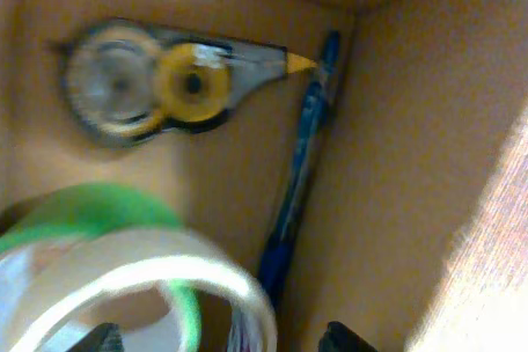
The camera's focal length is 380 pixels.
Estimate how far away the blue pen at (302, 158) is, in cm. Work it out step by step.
Physical size ≈ 12.0 cm
Opposite edges: (267, 292), (336, 31)
Size in pixels = √((336 - 267)² + (292 - 31)²) = 270 px
Distance = focal length × physical size / size in pixels = 380 × 12.0 / 270 = 16.9 cm
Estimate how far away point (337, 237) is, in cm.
13.7
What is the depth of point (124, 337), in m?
0.196
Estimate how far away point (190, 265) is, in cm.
12.0
